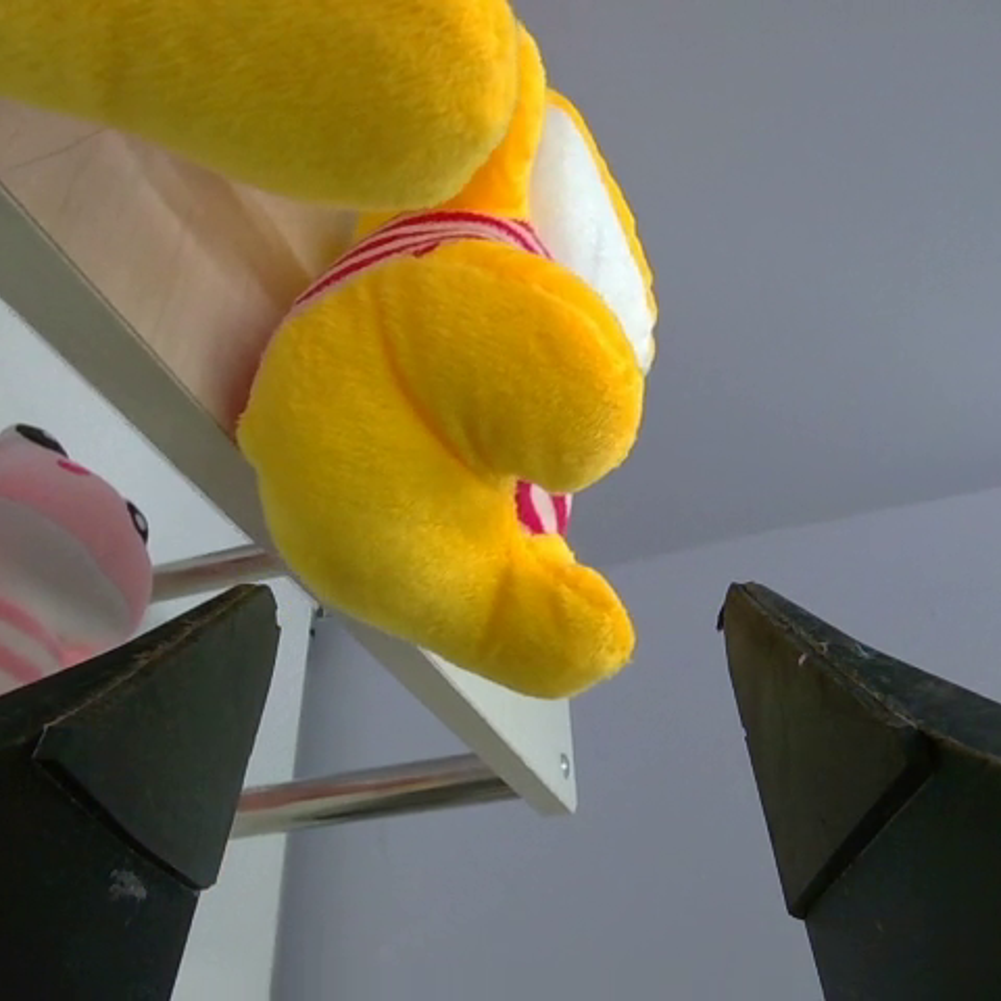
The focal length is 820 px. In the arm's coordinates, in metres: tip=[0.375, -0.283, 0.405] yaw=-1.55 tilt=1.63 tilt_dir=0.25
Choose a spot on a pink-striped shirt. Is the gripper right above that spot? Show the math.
Pink-striped shirt: pixel (416, 234)
Spot straight below the gripper: (411, 619)
Gap right in the picture ≈ -0.053 m
Gap up in the picture ≈ 0.051 m
Picture right, in the arm's axes = (cos(yaw), sin(yaw)) = (cos(-1.55), sin(-1.55)) = (0.021, -1.000)
Picture up, in the arm's axes = (-sin(yaw), cos(yaw)) = (1.000, 0.021)
Move = gap right * picture right + gap up * picture up = -0.053 * (0.021, -1.000) + 0.051 * (1.000, 0.021) = (0.050, 0.054) m
New position = tip + move = (0.375, -0.283) + (0.050, 0.054) = (0.425, -0.229) m
Length of the move = sqrt(0.050^2 + 0.054^2) = 0.074 m
Lined up (within 0.02 m)? 0.074 >= 0.02, so no
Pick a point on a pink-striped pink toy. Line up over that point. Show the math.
Pink-striped pink toy: pixel (17, 574)
Spot straight below the gripper: (411, 619)
Gap right in the picture ≈ 0.072 m (as if seen from straight overhead; perspective puts the point's pixel left of the landing spot)
Gap up in the picture ≈ 0.167 m
Picture right, in the arm's axes = (cos(yaw), sin(yaw)) = (cos(-1.55), sin(-1.55)) = (0.021, -1.000)
Picture up, in the arm's axes = (-sin(yaw), cos(yaw)) = (1.000, 0.021)
Move = gap right * picture right + gap up * picture up = 0.072 * (0.021, -1.000) + 0.167 * (1.000, 0.021) = (0.169, -0.068) m
New position = tip + move = (0.375, -0.283) + (0.169, -0.068) = (0.544, -0.351) m
Length of the move = sqrt(0.169^2 + (-0.068)^2) = 0.182 m
Lined up to begin with (within 0.02 m)? 0.182 >= 0.02, so no
